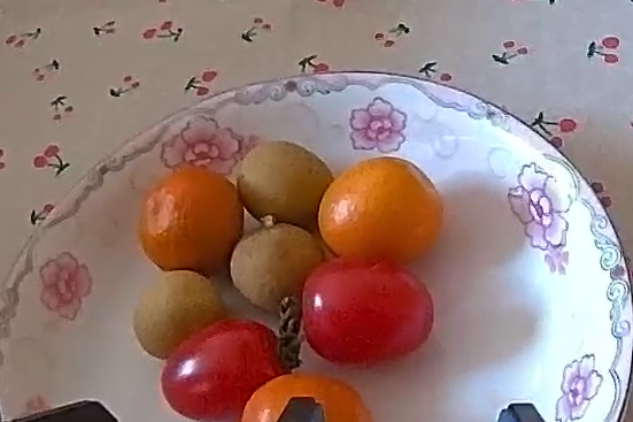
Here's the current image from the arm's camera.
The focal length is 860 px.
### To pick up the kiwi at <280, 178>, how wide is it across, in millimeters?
It measures about 27 mm.

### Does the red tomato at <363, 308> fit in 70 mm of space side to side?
yes

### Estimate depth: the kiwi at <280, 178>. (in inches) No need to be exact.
That's 10 in.

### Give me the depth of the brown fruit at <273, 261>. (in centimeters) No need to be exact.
The brown fruit at <273, 261> sits about 24 cm away.

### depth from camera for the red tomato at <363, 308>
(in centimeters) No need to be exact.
Its depth is about 22 cm.

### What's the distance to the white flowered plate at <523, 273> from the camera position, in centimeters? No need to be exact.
About 24 cm.

